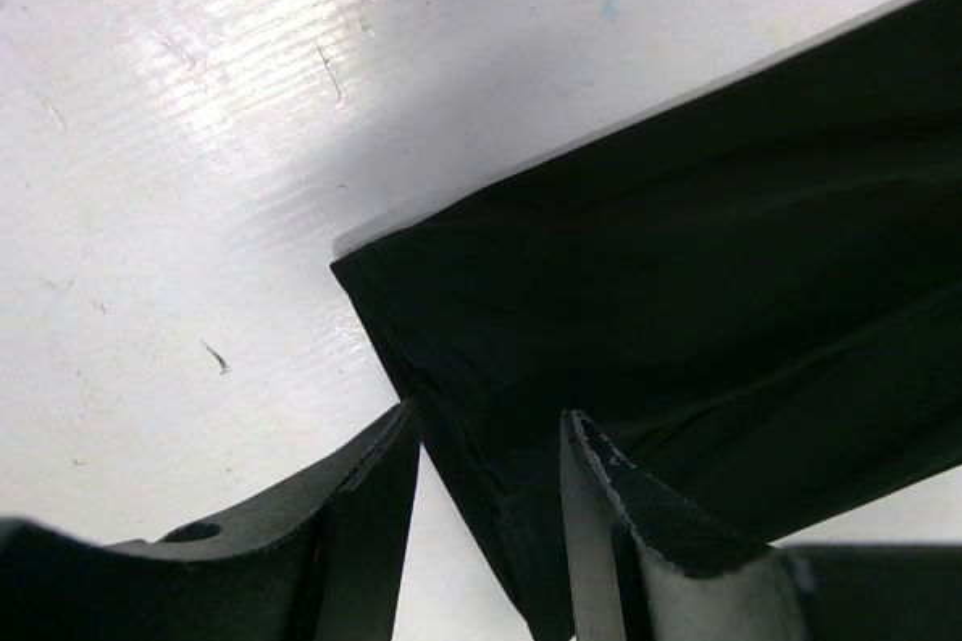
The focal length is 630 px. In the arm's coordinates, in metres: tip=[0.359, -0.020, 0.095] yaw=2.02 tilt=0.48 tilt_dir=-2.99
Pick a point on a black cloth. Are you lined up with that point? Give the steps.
Black cloth: pixel (772, 278)
Going straight down, the gripper lands at: (465, 301)
Offset right in the image ≈ 0.117 m
Offset up in the image ≈ 0.003 m
Image right, in the arm's axes = (cos(yaw), sin(yaw)) = (cos(2.02), sin(2.02)) = (-0.434, 0.901)
Image up, in the arm's axes = (-sin(yaw), cos(yaw)) = (-0.901, -0.434)
Move = offset right · image right + offset up · image up = 0.117 · (-0.434, 0.901) + 0.003 · (-0.901, -0.434) = (-0.053, 0.104) m
New position = tip + move = (0.359, -0.020) + (-0.053, 0.104) = (0.306, 0.084) m
Length of the move = √((-0.053)² + 0.104²) = 0.117 m
Lined up (within 0.02 m)? 0.117 ≥ 0.02, so no
